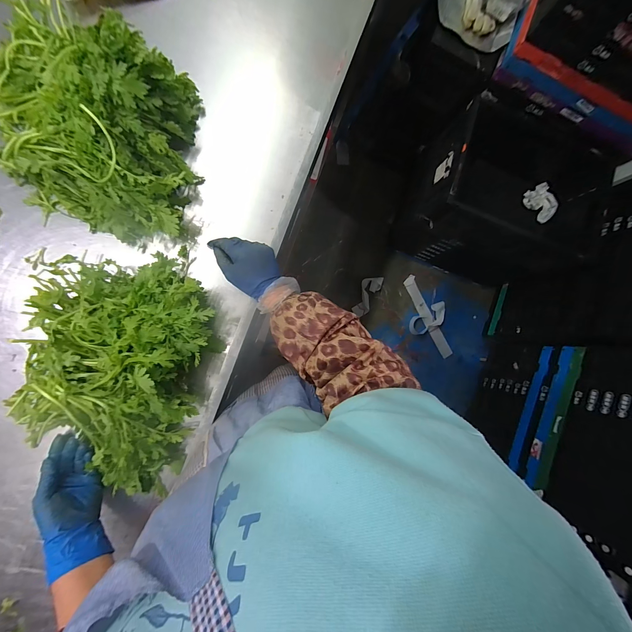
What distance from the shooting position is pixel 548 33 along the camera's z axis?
0.705 meters

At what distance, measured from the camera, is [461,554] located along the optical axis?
0.407 feet

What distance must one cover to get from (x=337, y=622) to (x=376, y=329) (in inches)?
51.41

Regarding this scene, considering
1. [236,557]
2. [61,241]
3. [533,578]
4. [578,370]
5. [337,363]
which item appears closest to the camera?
[533,578]

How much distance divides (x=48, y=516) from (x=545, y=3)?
1417 mm

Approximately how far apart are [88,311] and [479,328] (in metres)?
1.542

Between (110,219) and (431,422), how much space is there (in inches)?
20.18

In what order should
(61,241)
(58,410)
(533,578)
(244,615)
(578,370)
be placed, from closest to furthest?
1. (533,578)
2. (244,615)
3. (58,410)
4. (61,241)
5. (578,370)

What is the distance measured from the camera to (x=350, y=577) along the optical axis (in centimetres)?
13.7

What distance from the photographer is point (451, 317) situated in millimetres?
1484

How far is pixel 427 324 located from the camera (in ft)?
4.623

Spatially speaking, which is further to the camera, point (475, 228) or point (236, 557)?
point (475, 228)

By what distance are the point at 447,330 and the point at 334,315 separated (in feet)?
4.331

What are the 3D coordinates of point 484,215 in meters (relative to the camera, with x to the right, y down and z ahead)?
(0.799, -0.477, 1.288)

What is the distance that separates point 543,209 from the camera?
3.632 feet

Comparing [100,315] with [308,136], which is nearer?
[100,315]

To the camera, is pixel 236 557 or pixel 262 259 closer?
pixel 236 557

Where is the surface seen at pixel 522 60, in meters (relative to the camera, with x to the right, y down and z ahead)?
(0.587, -0.726, 0.772)

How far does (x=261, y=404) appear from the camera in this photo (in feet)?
1.423

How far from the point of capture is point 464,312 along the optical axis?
144.6 cm

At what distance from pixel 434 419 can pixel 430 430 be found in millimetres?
17

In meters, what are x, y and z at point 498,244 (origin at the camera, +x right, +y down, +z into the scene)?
(0.864, -0.338, 1.285)

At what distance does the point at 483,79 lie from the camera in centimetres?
83.4
